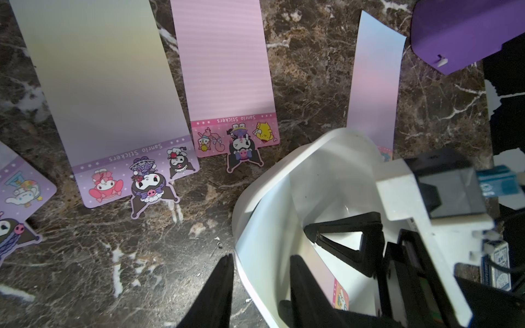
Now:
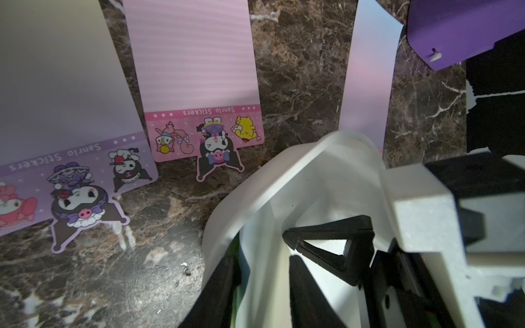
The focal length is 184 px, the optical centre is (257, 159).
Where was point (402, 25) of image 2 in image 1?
[405, 37]
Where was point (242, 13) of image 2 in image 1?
[260, 44]
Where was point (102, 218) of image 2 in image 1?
[162, 197]
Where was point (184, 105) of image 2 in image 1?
[218, 115]
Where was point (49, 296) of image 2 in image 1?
[127, 251]
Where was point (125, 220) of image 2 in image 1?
[177, 199]
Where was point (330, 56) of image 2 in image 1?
[335, 70]
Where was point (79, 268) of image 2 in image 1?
[146, 232]
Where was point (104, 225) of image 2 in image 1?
[162, 202]
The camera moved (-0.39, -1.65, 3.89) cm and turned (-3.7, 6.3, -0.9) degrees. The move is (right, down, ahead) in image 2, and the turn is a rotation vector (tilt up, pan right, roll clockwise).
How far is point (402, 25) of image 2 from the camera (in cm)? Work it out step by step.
Same point in image 1: (405, 37)
Lens distortion: small, but non-square pixels can throw off triangulation
Depth ≈ 27.0 cm
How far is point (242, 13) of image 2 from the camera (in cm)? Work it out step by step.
Same point in image 1: (260, 44)
Lens distortion: small, but non-square pixels can throw off triangulation
Depth ≈ 16.1 cm
